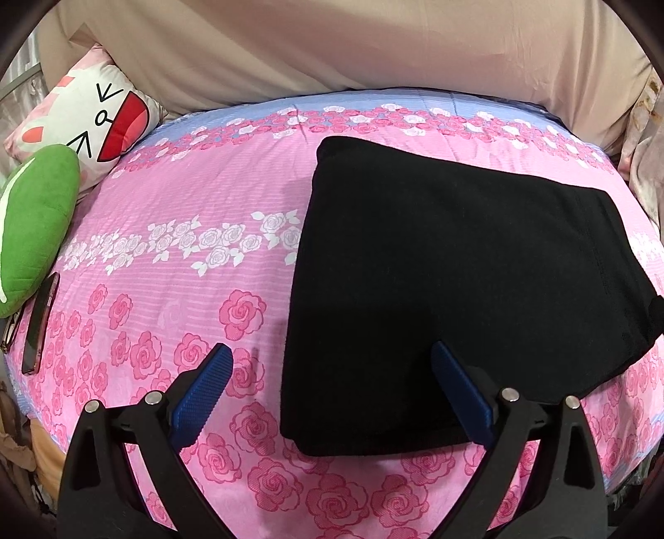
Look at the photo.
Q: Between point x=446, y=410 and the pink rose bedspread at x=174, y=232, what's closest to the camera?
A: point x=446, y=410
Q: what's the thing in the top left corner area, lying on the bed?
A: It's a pillow with a cartoon face that has a big red open mouth.
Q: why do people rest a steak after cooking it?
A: Resting lets the juices settle back into the meat so less runs out when you cut it.
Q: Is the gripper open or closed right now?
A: It's open, with a wide gap between the two fingers.
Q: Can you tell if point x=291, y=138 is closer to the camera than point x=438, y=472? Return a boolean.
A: false
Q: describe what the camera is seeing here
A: A folded black cloth lies on a pink floral sheet, with a green cushion, a pillow with a cartoon face and a phone at the left, and two gripper fingers in the foreground.
